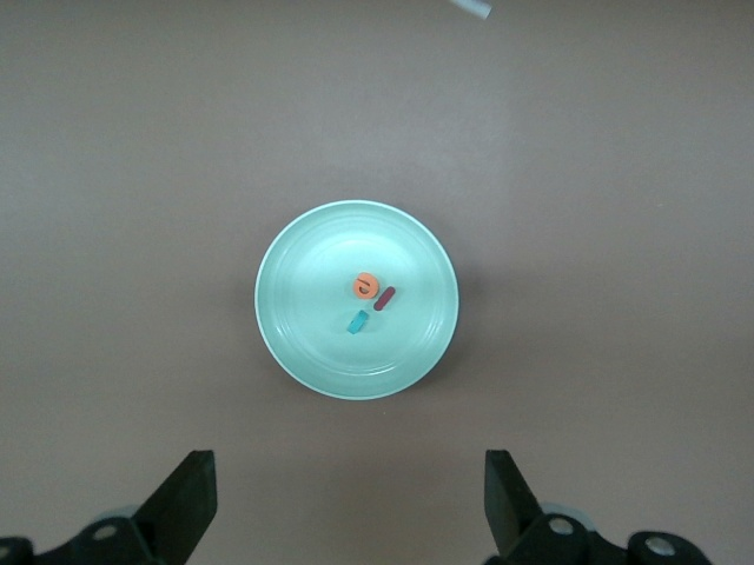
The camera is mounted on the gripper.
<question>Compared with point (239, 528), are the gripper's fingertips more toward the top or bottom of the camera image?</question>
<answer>top</answer>
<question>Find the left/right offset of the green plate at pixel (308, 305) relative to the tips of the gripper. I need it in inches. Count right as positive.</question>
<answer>-2.5</answer>
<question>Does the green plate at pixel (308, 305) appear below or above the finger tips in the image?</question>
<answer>above</answer>
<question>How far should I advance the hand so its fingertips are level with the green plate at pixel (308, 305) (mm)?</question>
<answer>304</answer>
